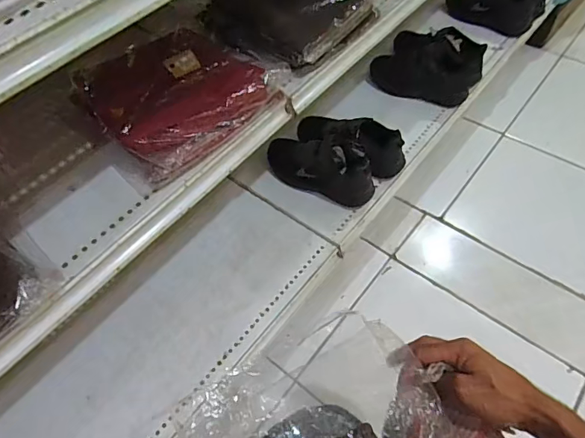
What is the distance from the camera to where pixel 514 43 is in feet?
3.75

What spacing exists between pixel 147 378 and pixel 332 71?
1.767 ft

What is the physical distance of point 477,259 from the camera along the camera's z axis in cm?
92.9

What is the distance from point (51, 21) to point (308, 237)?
563 millimetres

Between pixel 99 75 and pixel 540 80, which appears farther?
pixel 540 80

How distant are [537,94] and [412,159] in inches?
23.46

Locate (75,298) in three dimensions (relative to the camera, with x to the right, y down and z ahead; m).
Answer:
(-0.225, 0.082, 0.445)

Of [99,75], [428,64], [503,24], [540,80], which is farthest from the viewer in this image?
[540,80]

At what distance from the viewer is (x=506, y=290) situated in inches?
35.76

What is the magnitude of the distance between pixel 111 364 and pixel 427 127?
2.491 ft

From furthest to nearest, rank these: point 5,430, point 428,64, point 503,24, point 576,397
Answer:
point 503,24 → point 428,64 → point 576,397 → point 5,430

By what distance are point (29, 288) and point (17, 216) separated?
127 mm

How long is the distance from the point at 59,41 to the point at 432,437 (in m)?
0.46

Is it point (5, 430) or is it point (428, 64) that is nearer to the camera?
point (5, 430)

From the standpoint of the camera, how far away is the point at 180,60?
0.58 metres

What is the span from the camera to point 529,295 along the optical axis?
2.929 ft

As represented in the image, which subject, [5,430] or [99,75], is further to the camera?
[5,430]

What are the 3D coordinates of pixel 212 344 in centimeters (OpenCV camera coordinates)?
(-12.7, 19.7, 68.7)

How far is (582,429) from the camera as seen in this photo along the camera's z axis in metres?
0.40

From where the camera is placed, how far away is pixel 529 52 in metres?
1.39

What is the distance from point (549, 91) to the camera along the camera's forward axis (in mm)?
1238

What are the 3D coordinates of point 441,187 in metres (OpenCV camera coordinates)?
(0.355, -0.076, 1.072)

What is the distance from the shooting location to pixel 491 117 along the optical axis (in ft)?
4.04
